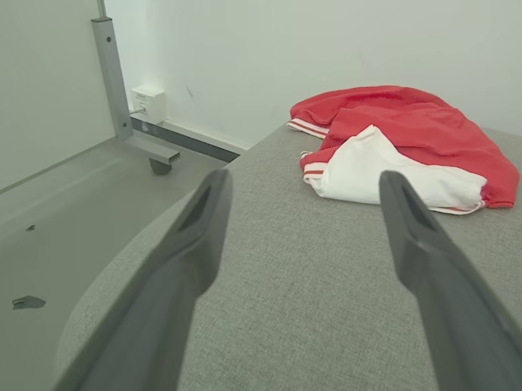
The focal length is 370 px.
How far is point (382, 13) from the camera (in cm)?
68.7
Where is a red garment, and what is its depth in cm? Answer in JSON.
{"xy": [424, 126], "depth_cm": 39.1}
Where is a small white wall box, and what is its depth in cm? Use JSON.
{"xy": [148, 97], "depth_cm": 101.3}
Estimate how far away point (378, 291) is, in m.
0.259
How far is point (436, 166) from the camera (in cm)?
33.4
